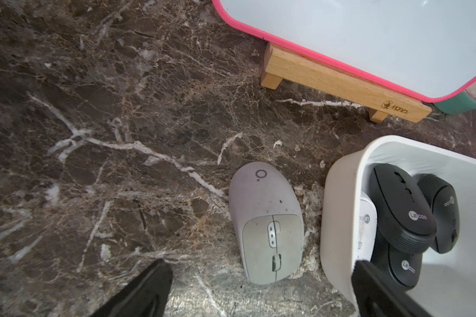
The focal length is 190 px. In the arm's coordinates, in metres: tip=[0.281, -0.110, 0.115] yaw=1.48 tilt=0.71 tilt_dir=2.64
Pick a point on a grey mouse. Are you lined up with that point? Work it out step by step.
Grey mouse: at (265, 207)
Where the gripper would land, going straight down: (228, 233)
Error right in the image ≈ 0.025 m
Error up in the image ≈ 0.025 m
Image right, in the arm's axes = (cos(yaw), sin(yaw)) = (cos(1.48), sin(1.48)) = (0.091, 0.996)
Image up, in the arm's axes = (-sin(yaw), cos(yaw)) = (-0.996, 0.091)
Move = error right × image right + error up × image up = 0.025 × (0.091, 0.996) + 0.025 × (-0.996, 0.091) = (-0.023, 0.027) m
New position = tip + move = (0.281, -0.110) + (-0.023, 0.027) = (0.258, -0.083) m
Length of the move = √((-0.023)² + 0.027²) = 0.035 m
Lined up (within 0.02 m)? 0.035 ≥ 0.02, so no
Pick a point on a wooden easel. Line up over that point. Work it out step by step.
Wooden easel: at (286, 64)
Where the gripper would land, going straight down: (228, 233)
Error right in the image ≈ 0.036 m
Error up in the image ≈ 0.138 m
Image right, in the arm's axes = (cos(yaw), sin(yaw)) = (cos(1.48), sin(1.48)) = (0.091, 0.996)
Image up, in the arm's axes = (-sin(yaw), cos(yaw)) = (-0.996, 0.091)
Move = error right × image right + error up × image up = 0.036 × (0.091, 0.996) + 0.138 × (-0.996, 0.091) = (-0.134, 0.048) m
New position = tip + move = (0.281, -0.110) + (-0.134, 0.048) = (0.147, -0.062) m
Length of the move = √((-0.134)² + 0.048²) = 0.142 m
Already lined up (within 0.02 m)? 0.142 ≥ 0.02, so no
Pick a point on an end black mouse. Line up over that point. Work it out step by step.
End black mouse: at (399, 264)
Where the gripper would land, going straight down: (228, 233)
Error right in the image ≈ 0.181 m
Error up in the image ≈ -0.035 m
Image right, in the arm's axes = (cos(yaw), sin(yaw)) = (cos(1.48), sin(1.48)) = (0.091, 0.996)
Image up, in the arm's axes = (-sin(yaw), cos(yaw)) = (-0.996, 0.091)
Move = error right × image right + error up × image up = 0.181 × (0.091, 0.996) + (-0.035) × (-0.996, 0.091) = (0.051, 0.177) m
New position = tip + move = (0.281, -0.110) + (0.051, 0.177) = (0.332, 0.067) m
Length of the move = √(0.051² + 0.177²) = 0.184 m
Already lined up (within 0.02 m)? 0.184 ≥ 0.02, so no
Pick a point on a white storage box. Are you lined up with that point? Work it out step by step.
White storage box: at (470, 288)
Where the gripper would land, going straight down: (228, 233)
Error right in the image ≈ 0.310 m
Error up in the image ≈ -0.076 m
Image right, in the arm's axes = (cos(yaw), sin(yaw)) = (cos(1.48), sin(1.48)) = (0.091, 0.996)
Image up, in the arm's axes = (-sin(yaw), cos(yaw)) = (-0.996, 0.091)
Move = error right × image right + error up × image up = 0.310 × (0.091, 0.996) + (-0.076) × (-0.996, 0.091) = (0.104, 0.302) m
New position = tip + move = (0.281, -0.110) + (0.104, 0.302) = (0.385, 0.192) m
Length of the move = √(0.104² + 0.302²) = 0.319 m
Lined up (within 0.02 m)? 0.319 ≥ 0.02, so no
